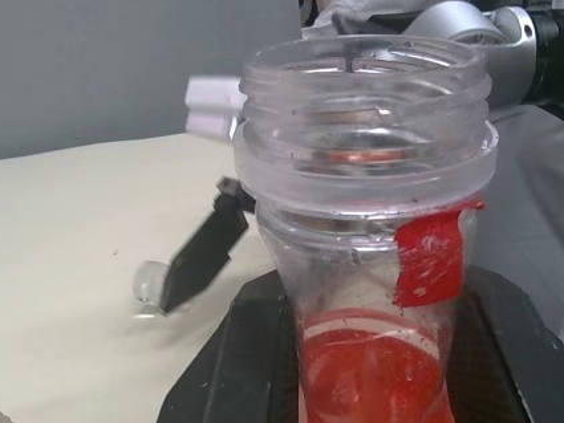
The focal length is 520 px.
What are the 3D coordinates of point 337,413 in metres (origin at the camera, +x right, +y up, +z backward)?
(0.009, -0.033, -0.083)

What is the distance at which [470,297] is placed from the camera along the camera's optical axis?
0.246 ft

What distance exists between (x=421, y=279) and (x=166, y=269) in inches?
10.03

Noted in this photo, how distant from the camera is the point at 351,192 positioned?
6.7 centimetres

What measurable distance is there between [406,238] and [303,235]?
0.014 meters

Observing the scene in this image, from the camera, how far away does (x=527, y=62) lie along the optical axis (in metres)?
0.291

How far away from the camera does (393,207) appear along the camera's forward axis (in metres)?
0.066

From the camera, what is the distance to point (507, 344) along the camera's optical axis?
2.52 inches

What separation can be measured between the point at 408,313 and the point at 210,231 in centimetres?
23.3

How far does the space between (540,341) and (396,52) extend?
0.045m

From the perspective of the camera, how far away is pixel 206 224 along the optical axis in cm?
29.8

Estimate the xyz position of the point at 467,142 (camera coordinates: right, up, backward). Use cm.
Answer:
(2.4, 0.9, -6.7)

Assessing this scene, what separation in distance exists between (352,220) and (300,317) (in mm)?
19

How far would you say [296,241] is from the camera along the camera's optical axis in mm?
71

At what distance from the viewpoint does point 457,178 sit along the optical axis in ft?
0.219

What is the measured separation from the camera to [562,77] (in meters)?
0.296

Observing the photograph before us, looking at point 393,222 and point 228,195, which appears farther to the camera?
point 228,195

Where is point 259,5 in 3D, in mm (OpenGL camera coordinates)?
(-25, 242, -624)

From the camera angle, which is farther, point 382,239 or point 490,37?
point 490,37

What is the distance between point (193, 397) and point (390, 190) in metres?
0.035

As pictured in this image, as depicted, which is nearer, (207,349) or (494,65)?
(207,349)
